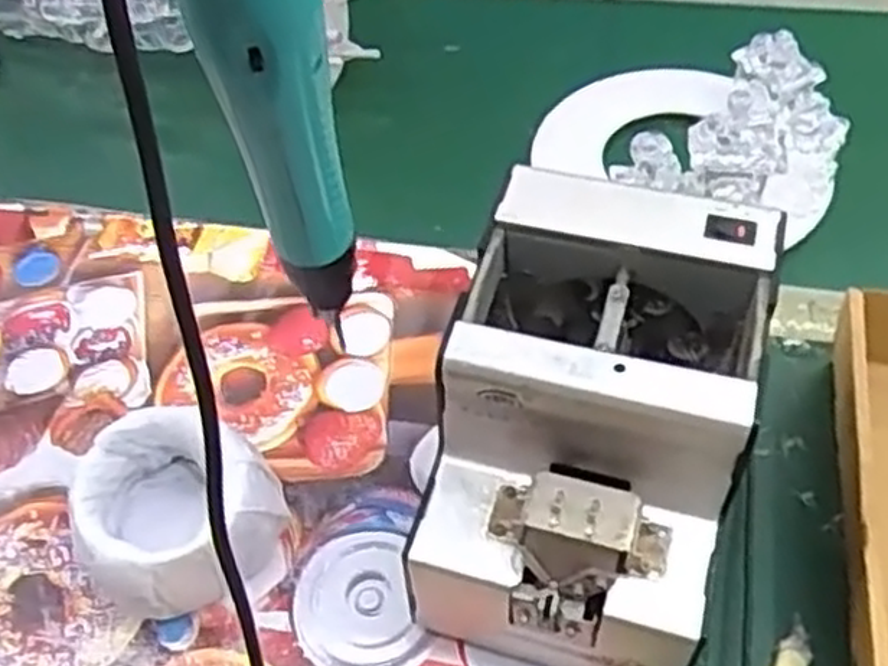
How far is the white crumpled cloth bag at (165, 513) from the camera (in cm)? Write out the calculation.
Endpoints: (69, 513), (290, 513)
True span ≈ 11.1 cm
Span in pixels = 290 - 69 = 221 px
Focal length ≈ 980 px
Depth = focal length * true span / span in pixels = 980 * 11.1 / 221 = 49.2 cm
